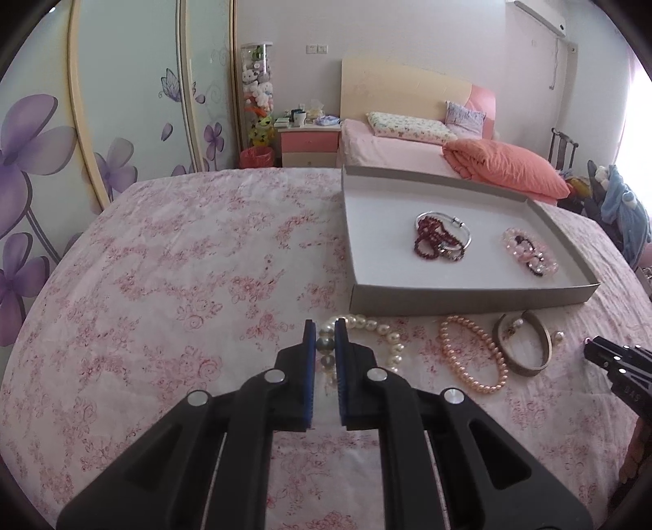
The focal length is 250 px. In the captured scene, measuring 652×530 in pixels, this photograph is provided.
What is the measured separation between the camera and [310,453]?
113 mm

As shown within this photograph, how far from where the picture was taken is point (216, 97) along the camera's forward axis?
1.353 metres

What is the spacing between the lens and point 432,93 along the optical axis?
1625 mm

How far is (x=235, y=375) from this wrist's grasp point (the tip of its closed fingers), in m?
0.070

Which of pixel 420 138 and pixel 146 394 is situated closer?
pixel 146 394

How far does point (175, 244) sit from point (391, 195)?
0.887 ft

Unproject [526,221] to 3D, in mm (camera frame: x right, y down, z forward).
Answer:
(329, -73, 307)

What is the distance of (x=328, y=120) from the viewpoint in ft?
5.659

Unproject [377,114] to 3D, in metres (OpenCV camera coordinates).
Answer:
(0.407, -1.185, 1.673)

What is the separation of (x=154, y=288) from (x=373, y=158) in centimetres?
126.5

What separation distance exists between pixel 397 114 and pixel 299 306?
2160 millimetres

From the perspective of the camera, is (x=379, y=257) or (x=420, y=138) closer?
(x=379, y=257)

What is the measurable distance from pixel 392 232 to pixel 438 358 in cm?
14.3

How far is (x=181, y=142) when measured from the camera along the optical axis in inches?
42.64

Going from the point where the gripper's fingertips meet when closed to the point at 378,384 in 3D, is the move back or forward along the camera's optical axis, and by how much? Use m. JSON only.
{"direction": "back", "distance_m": 0.062}

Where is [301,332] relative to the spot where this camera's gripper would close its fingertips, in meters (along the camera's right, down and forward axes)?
(-0.017, 0.012, 0.042)

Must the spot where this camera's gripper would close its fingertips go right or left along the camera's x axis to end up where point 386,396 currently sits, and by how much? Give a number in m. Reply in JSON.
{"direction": "right", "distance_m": 0.018}

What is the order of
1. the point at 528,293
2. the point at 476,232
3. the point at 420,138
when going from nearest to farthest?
the point at 528,293, the point at 476,232, the point at 420,138

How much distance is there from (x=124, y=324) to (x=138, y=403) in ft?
0.251

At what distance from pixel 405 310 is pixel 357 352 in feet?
0.320

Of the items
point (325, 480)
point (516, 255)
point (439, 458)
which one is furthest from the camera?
point (516, 255)

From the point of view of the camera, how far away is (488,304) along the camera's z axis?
0.171 m

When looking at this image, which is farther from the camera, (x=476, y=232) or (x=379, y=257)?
(x=476, y=232)

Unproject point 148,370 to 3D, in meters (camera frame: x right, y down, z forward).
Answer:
(-0.129, 0.076, 0.137)

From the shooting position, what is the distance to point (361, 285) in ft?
0.522

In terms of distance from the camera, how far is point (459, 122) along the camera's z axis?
1.663 m

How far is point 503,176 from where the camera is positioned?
92.5 cm
